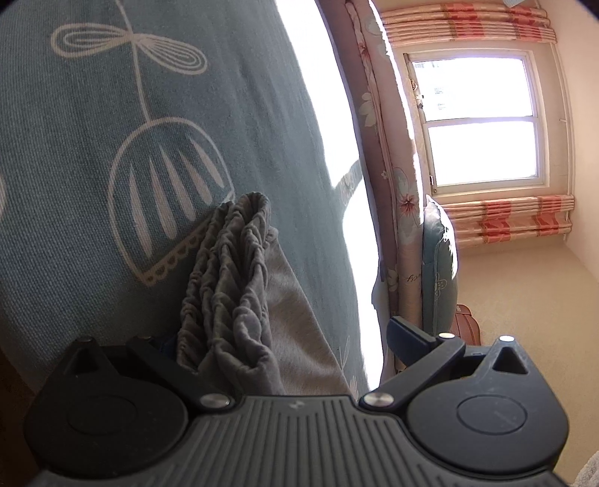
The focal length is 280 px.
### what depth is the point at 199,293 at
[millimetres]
127

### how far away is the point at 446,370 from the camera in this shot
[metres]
0.072

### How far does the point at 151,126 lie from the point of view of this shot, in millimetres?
125

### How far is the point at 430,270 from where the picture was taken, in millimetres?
1094

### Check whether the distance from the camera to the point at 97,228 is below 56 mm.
no

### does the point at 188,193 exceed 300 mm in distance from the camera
no

